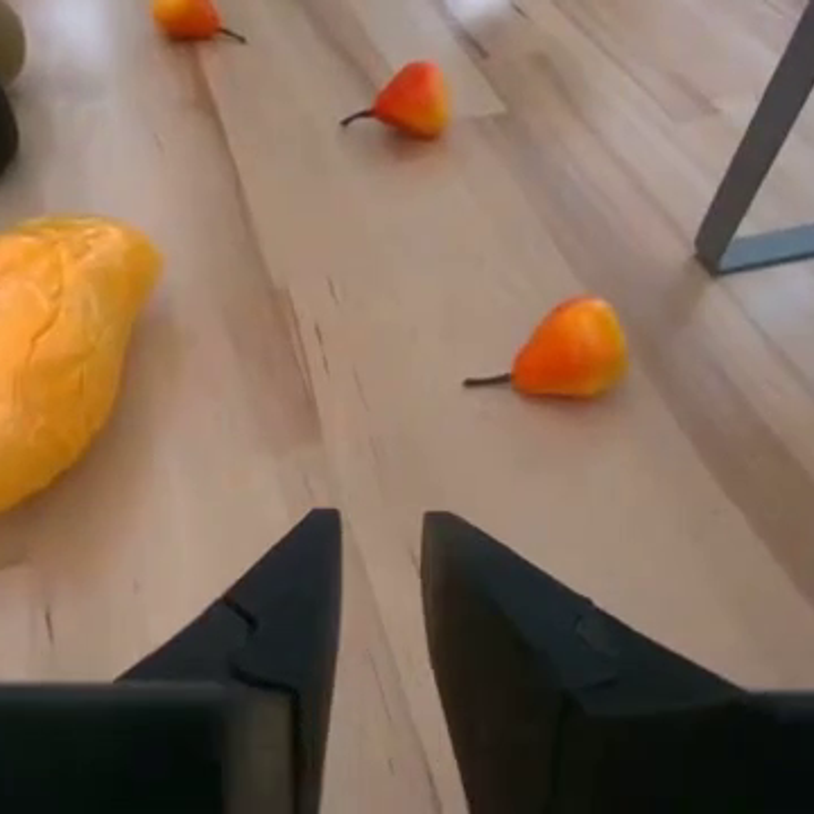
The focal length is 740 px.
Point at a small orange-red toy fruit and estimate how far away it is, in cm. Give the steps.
Location: (412, 102)
Edges: (382, 88), (425, 137)
Size in pixels = √((425 − 382)² + (137 − 88)²) = 65 px
True size ≈ 2.9 cm
Depth = focal length × true size / size in pixels = 740 × 2.9 / 65 = 33.0 cm
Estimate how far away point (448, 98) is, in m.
0.359
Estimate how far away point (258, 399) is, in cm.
24.4
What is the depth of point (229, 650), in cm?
6.4
